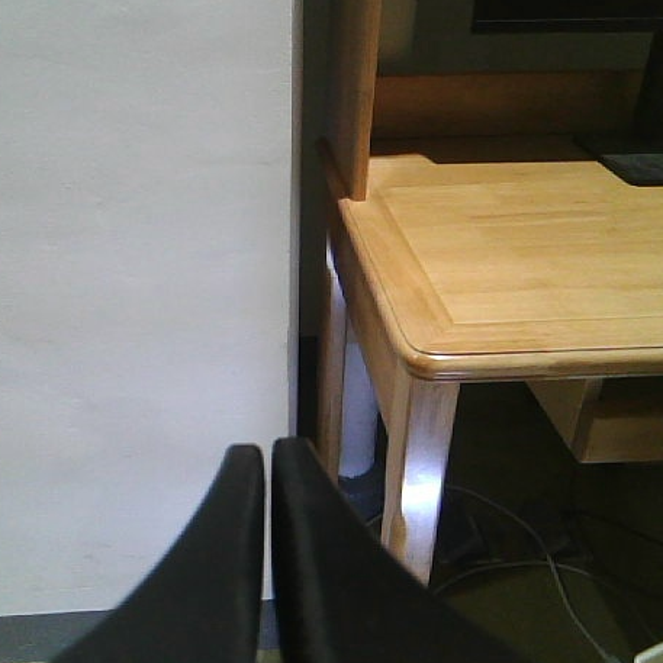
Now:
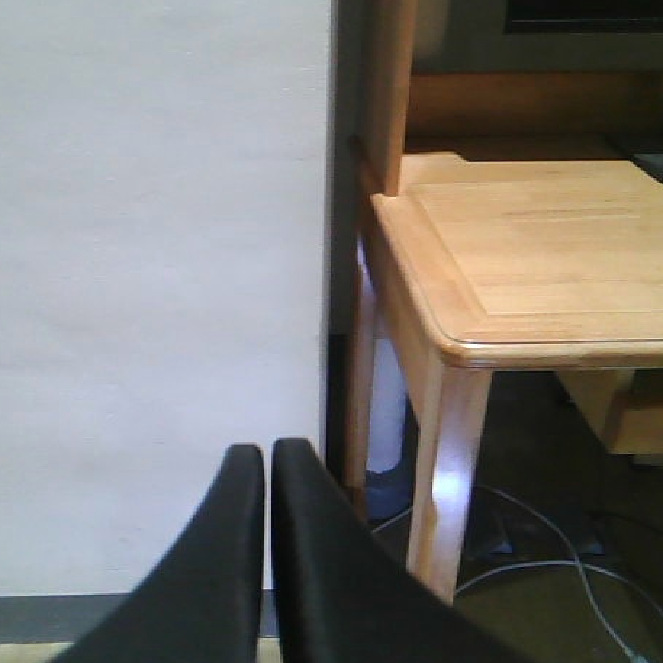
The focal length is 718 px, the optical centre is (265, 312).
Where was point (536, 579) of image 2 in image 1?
[509, 581]
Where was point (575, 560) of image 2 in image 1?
[547, 560]
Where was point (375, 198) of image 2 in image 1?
[342, 202]
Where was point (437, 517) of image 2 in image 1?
[407, 529]
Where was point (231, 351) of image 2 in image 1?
[197, 360]
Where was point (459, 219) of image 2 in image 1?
[426, 224]
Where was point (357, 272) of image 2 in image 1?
[326, 276]
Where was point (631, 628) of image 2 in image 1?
[605, 628]
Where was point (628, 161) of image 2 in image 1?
[596, 162]
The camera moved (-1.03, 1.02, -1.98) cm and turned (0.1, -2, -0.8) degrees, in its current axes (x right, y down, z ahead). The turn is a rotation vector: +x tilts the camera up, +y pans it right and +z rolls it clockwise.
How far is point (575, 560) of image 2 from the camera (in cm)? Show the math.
In image 1: (547, 560)
Lens distortion: small
With the camera's turn undone = (547, 560) rotated by (-0.1, 2, 0.8) degrees = (573, 569)
Parallax in y = 569 − 560 = 9 px, too small to triangulate
Estimated depth ≈ 127.5 cm
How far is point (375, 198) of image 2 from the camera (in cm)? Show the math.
In image 1: (342, 202)
Lens distortion: small
With the camera's turn undone = (342, 202) rotated by (-0.1, 2, 0.8) degrees = (369, 204)
Parallax in x = 369 − 375 = -6 px, too small to triangulate
Estimated depth ≈ 78.5 cm
